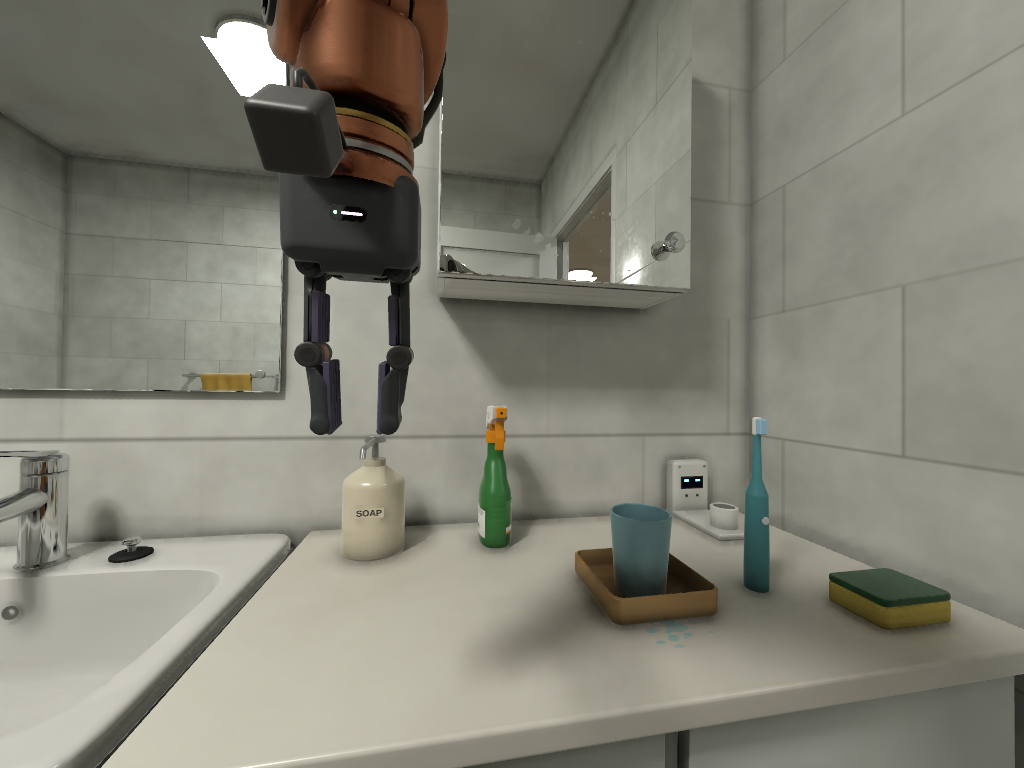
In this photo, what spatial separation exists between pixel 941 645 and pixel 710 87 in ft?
3.30

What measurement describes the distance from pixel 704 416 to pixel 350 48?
835 millimetres

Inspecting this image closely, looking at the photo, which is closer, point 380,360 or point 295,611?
point 295,611

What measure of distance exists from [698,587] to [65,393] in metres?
0.97

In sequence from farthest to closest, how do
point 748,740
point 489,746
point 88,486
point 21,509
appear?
point 88,486
point 21,509
point 748,740
point 489,746

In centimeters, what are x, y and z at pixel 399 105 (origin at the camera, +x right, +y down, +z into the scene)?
(-5.9, -14.6, 20.4)

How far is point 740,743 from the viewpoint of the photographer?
13.52 inches

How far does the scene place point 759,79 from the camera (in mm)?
833

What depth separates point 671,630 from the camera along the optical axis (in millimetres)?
407

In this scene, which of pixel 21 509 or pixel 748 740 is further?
pixel 21 509

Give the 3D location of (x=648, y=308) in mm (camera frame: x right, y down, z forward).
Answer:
(282, -156, 804)

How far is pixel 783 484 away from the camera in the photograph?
2.493 feet

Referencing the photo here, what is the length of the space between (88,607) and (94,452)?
0.781 feet

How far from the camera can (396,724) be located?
0.949ft

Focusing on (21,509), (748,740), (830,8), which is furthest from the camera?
(830,8)

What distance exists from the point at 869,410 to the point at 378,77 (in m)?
0.78

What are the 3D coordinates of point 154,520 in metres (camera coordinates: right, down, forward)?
(-0.583, 0.223, 0.635)

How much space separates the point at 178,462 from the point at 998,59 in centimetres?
127.0

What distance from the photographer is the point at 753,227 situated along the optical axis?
33.18 inches

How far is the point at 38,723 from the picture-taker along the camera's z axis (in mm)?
287

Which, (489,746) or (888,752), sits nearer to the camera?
(489,746)

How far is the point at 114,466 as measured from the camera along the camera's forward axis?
2.052ft

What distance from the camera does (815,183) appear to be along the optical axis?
2.312 ft
